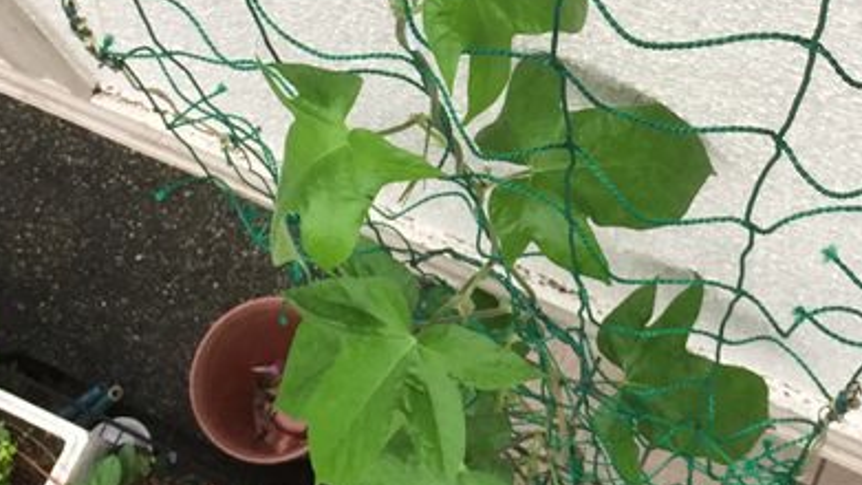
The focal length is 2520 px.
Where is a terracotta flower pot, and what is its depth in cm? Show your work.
Position in the image: (245, 382)
Endpoints: (245, 461), (250, 296)
Apparent size = sqrt((250 - 245)^2 + (461 - 296)^2) = 165 px
Actual size: about 27.1 cm
Depth = focal length * actual size / apparent size = 2520 * 27.1 / 165 = 413.9 cm
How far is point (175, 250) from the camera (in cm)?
446.0
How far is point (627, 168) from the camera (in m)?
2.200
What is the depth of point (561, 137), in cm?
217.8
